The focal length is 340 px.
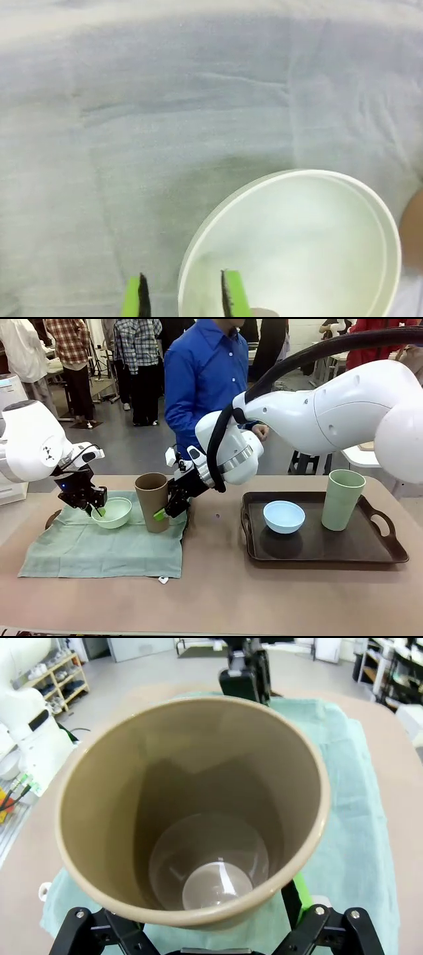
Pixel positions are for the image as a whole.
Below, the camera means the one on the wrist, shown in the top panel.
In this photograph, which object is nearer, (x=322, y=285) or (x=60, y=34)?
(x=60, y=34)

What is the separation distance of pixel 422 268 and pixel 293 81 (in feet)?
0.50

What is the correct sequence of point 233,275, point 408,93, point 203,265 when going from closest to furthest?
point 233,275 → point 203,265 → point 408,93

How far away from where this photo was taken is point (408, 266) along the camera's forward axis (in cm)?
21.2

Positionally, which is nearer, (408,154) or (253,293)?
(253,293)

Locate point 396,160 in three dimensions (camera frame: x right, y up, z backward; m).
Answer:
(0.123, 0.001, -0.202)

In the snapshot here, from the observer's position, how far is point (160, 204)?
0.590 ft

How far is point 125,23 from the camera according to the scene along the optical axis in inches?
6.12

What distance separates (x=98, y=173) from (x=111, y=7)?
0.289 feet

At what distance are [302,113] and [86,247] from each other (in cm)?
14.3

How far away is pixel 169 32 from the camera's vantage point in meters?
0.16

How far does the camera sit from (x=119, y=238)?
0.18 m

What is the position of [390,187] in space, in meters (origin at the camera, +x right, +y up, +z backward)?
(0.119, -0.017, -0.204)

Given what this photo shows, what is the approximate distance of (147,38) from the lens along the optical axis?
0.523 feet

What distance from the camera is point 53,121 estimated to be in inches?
6.46

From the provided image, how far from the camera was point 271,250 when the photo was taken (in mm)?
171
